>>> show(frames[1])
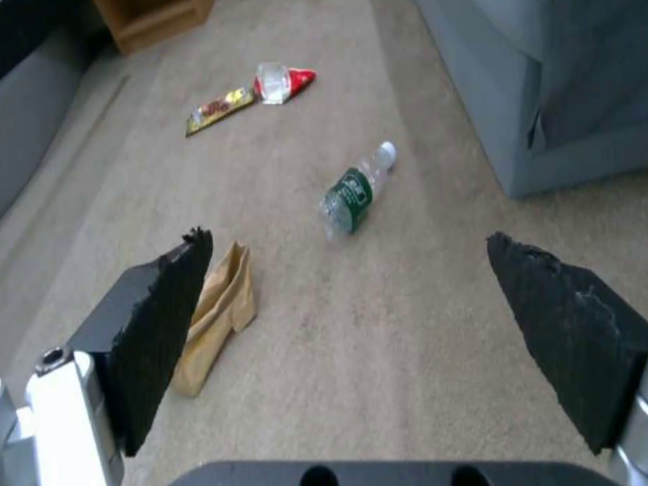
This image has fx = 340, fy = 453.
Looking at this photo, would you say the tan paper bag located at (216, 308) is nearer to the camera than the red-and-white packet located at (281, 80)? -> yes
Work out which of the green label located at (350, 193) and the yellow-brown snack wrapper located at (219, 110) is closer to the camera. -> the green label
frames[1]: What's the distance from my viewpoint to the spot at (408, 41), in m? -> 0.864 m
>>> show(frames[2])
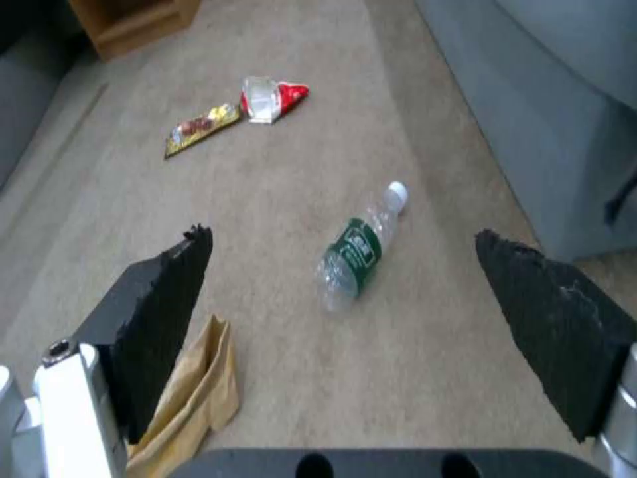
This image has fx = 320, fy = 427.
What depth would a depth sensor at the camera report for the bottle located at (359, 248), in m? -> 0.412 m
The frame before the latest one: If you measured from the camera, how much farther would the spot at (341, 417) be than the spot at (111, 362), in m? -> 0.344 m
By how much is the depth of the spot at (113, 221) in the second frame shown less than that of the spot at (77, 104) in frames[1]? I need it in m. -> 0.613 m
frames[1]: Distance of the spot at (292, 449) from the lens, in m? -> 0.404 m
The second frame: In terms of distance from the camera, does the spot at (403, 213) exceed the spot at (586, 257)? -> yes
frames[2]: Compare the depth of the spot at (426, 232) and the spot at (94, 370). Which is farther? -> the spot at (426, 232)
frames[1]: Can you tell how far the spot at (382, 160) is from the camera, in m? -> 0.596 m
